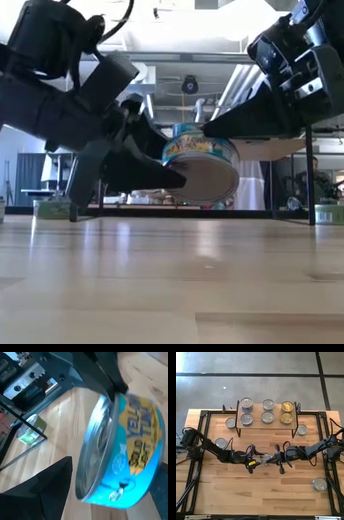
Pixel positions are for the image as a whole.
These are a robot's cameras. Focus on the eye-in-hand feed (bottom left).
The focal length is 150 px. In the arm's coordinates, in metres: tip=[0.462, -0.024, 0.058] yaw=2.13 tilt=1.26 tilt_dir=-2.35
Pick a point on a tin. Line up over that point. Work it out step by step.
Tin: at (122, 450)
Going straight down, the gripper lands at: (148, 499)
Error right in the picture ≈ 0.021 m, after correcting for the viewing angle (in raw pixels, the point is left of the landing spot)
Error up in the picture ≈ -0.015 m, after correcting for the viewing angle (in raw pixels, the point is above the landing spot)
Picture right, in the arm's axes = (cos(yaw), sin(yaw)) = (cos(2.13), sin(2.13)) = (-0.531, 0.848)
Picture up, in the arm's axes = (-sin(yaw), cos(yaw)) = (-0.848, -0.531)
Move = error right × picture right + error up × picture up = 0.021 × (-0.531, 0.848) + (-0.015) × (-0.848, -0.531) = (0.002, 0.026) m
New position = tip + move = (0.462, -0.024) + (0.002, 0.026) = (0.464, 0.002) m
Length of the move = √(0.002² + 0.026²) = 0.026 m
Lined up already (within 0.02 m)? 0.026 ≥ 0.02, so no
